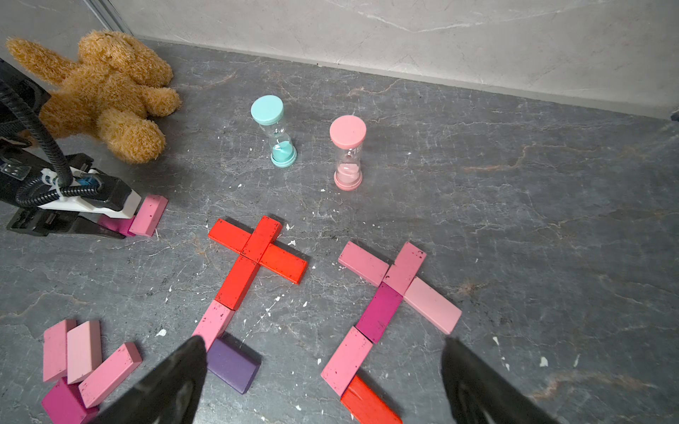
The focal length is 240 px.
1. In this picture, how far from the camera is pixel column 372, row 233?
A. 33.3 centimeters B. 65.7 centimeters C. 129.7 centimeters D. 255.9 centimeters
A
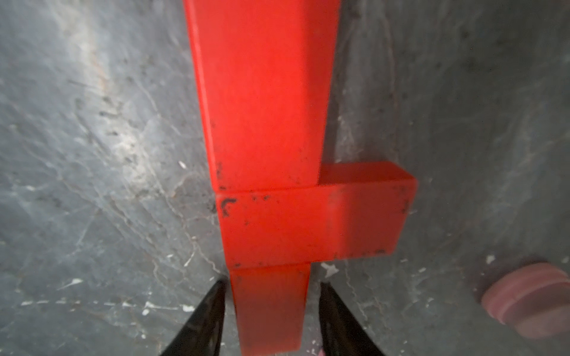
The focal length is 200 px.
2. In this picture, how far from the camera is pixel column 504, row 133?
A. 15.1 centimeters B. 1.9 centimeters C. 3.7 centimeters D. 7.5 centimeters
D
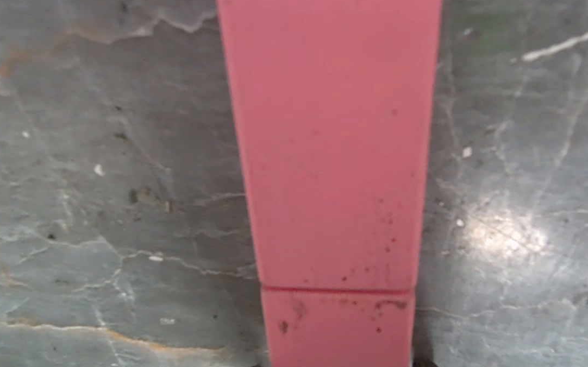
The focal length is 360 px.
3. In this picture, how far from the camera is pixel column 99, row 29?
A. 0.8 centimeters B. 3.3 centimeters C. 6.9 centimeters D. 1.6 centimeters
C
